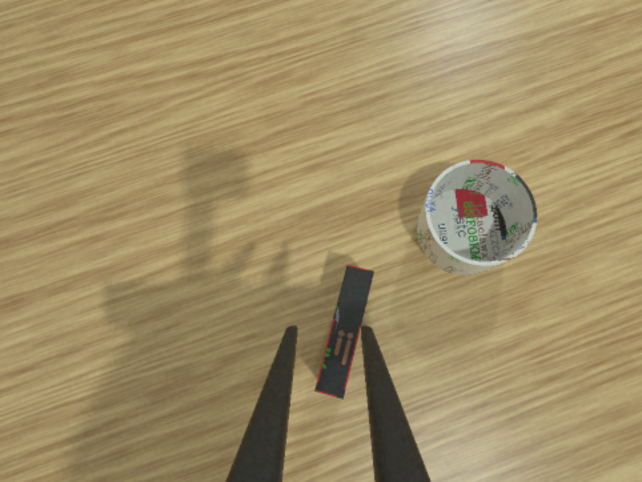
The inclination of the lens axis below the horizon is 77 degrees.
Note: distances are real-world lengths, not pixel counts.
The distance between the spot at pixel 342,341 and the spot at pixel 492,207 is 12.8 cm.
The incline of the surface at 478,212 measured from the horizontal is 0 degrees.
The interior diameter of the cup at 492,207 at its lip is 5.4 cm.
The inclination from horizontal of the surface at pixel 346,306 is 0 degrees.
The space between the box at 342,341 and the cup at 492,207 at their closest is 3.6 cm.
